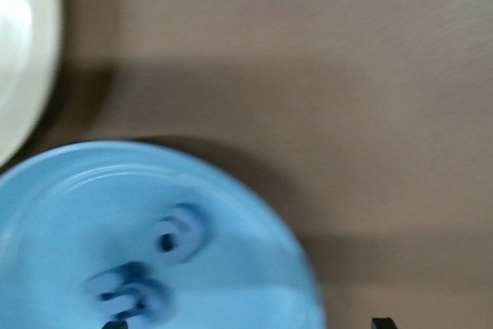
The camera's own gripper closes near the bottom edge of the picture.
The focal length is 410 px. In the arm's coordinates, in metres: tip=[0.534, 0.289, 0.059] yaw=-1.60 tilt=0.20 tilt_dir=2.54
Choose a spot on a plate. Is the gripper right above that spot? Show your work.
Plate: at (235, 323)
Spot straight below the gripper: (268, 261)
Gap right in the image ≈ -0.020 m
Gap up in the image ≈ -0.041 m
Image right, in the arm's axes = (cos(yaw), sin(yaw)) = (cos(-1.60), sin(-1.60)) = (-0.029, -1.000)
Image up, in the arm's axes = (-sin(yaw), cos(yaw)) = (1.000, -0.029)
Move = gap right × image right + gap up × image up = -0.020 × (-0.029, -1.000) + (-0.041) × (1.000, -0.029) = (-0.040, 0.021) m
Target = tip + move = (0.534, 0.289) + (-0.040, 0.021) = (0.494, 0.310) m
Distance to move = √((-0.040)² + 0.021²) = 0.045 m
Lined up (within 0.02 m)? 0.045 ≥ 0.02, so no
